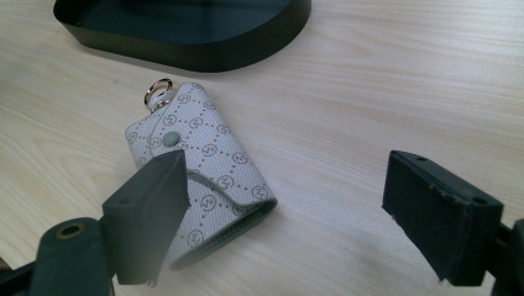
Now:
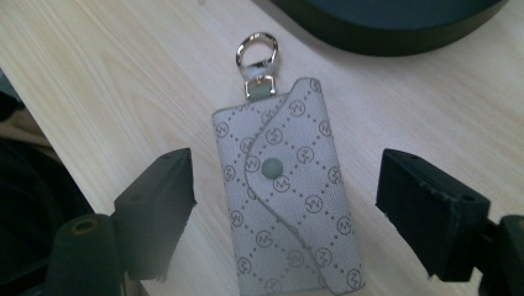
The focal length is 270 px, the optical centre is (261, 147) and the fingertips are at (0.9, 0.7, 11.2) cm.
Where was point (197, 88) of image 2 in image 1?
[116, 131]
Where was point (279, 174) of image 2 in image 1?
[178, 141]
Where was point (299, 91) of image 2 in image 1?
[184, 89]
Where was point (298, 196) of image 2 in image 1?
[195, 149]
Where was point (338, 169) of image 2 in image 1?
[226, 126]
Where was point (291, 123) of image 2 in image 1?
[181, 108]
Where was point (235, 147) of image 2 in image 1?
[143, 143]
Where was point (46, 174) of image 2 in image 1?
out of view
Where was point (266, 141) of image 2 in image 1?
[164, 125]
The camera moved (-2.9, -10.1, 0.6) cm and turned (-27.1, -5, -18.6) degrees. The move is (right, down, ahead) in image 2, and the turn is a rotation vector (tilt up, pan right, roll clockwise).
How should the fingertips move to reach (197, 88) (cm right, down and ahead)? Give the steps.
In image 1: (116, 131)
Lens distortion: small
Without the rotation = (116, 131) rotated by (27.1, 5, 18.6) degrees = (157, -59)
Parallax in y = -59 - 88 = -147 px
Pixels from centre = -59 - 147 = -206 px
Depth = (focal length × move down - pixels from centre × move ahead) / parallax = (270 × (-10.1) - (-206) × 0.6) / (-147) = (-2727 - (-123.6)) / (-147) = -2603.4 / (-147) = 17.7 cm
Right of the camera = (x - centre x) × depth / focal length = (197 - 261) × 17.7 / 270 = -4.2 cm
Down from the camera = (y - centre y) × depth / focal length = (88 - 147) × 17.7 / 270 = -3.9 cm
Offset = (right, down, depth) - fingertips = (-4.2, -3.9, 17.7) - (0.9, 0.7, 11.2) = (-5.1, -4.6, 6.5) cm
Would the fingertips close on that exact spot? no
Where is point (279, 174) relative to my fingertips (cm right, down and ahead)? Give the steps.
In image 1: (178, 141)
Lens distortion: small
Without the rotation = (178, 141) rotated by (27.1, 5, 18.6) degrees = (222, -22)
Parallax in y = -22 - 174 = -196 px
Pixels from centre = -22 - 147 = -169 px
Depth = (focal length × move down - pixels from centre × move ahead) / parallax = (270 × (-10.1) - (-169) × 0.6) / (-196) = (-2727 - (-101.4)) / (-196) = -2625.6 / (-196) = 13.4 cm
Right of the camera = (x - centre x) × depth / focal length = (279 - 261) × 13.4 / 270 = 0.9 cm
Down from the camera = (y - centre y) × depth / focal length = (174 - 147) × 13.4 / 270 = 1.3 cm
Offset = (right, down, depth) - fingertips = (0.9, 1.3, 13.4) - (0.9, 0.7, 11.2) = (0.0, 0.6, 2.2) cm
Would the fingertips close on that exact spot? no
